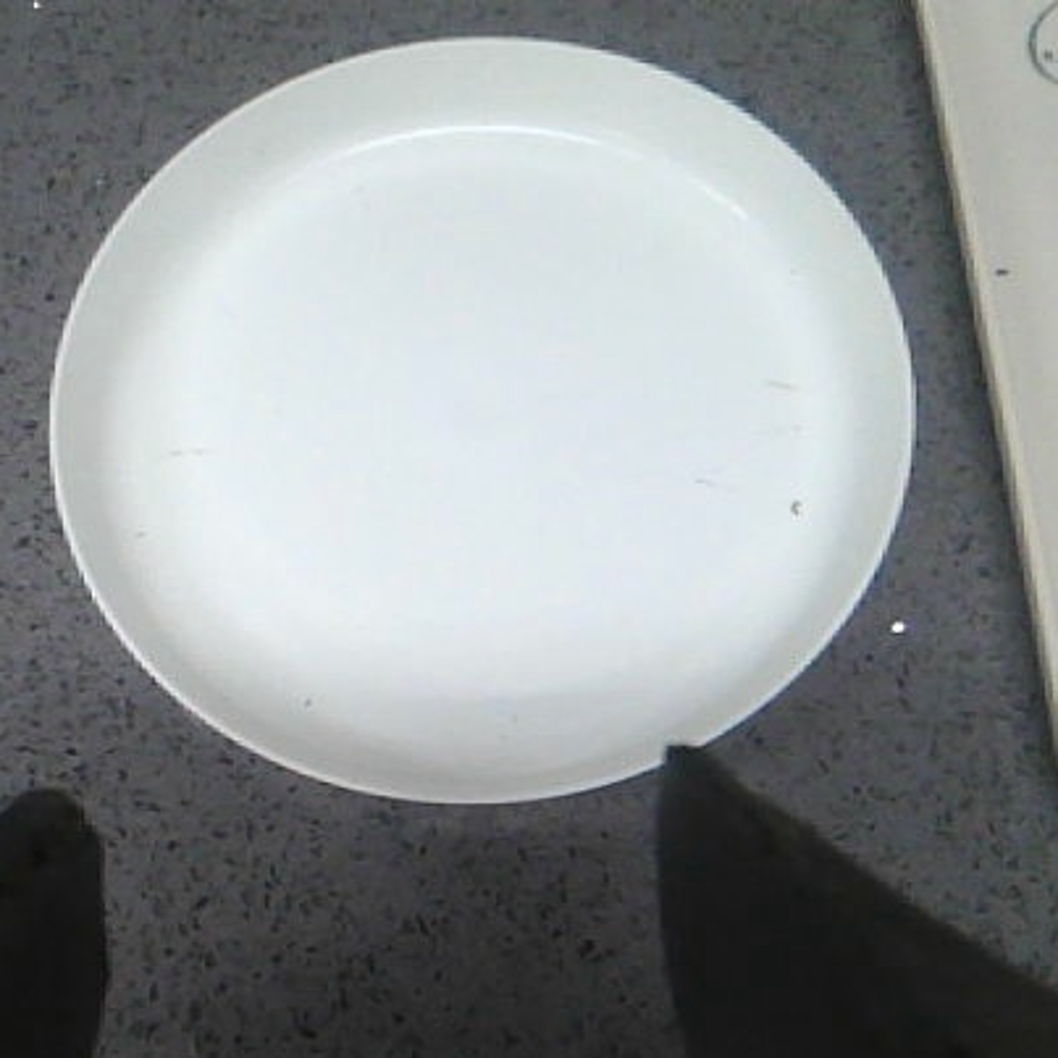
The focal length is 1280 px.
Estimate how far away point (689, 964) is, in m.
0.114
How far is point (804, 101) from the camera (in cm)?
32.3
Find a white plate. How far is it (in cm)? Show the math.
Pixel: (484, 400)
Edge pixels: (53, 420), (909, 420)
Size in pixels = 909 - 53 = 856 px
Physical size: about 18.4 cm
Distance = focal length * physical size / size in pixels = 1280 * 18.4 / 856 = 27.5 cm
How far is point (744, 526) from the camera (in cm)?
28.2
